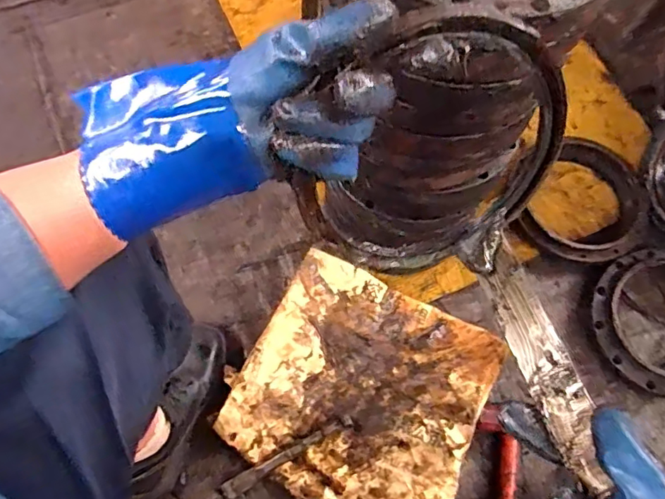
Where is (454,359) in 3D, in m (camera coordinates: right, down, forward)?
(0.185, 0.167, 0.743)

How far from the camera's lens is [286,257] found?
2.847ft

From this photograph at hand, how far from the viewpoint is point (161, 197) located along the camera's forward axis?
13.11 inches

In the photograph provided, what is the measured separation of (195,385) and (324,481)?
23.1cm

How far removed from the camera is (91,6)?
112.1 cm

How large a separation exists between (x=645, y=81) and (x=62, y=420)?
110.0 cm

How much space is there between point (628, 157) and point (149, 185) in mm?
908

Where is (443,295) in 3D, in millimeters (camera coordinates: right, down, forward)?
(186, 79, 832)

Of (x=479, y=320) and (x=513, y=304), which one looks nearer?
(x=513, y=304)

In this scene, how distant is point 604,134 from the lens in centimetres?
93.5

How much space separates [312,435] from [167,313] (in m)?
0.388

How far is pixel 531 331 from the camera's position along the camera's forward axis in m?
0.366

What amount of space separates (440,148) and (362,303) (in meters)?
0.330

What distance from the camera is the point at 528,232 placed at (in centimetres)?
83.8

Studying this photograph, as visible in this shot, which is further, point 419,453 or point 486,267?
point 419,453

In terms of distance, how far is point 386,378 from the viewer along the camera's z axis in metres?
0.773

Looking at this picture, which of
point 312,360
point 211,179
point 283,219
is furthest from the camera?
point 283,219

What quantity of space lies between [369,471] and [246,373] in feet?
0.745

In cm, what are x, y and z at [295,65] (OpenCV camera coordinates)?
(-1.9, -9.9, 29.4)

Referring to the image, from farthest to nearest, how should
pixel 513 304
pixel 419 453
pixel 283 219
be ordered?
1. pixel 283 219
2. pixel 419 453
3. pixel 513 304

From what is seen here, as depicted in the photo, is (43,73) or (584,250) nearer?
(584,250)

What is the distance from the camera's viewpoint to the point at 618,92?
98.3 cm

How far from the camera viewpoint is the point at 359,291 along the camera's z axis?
2.630 feet
